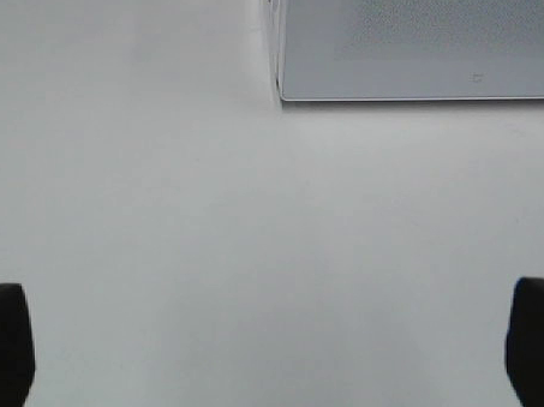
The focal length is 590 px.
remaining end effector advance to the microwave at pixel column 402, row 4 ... 0.367m
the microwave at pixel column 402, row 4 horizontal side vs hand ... right
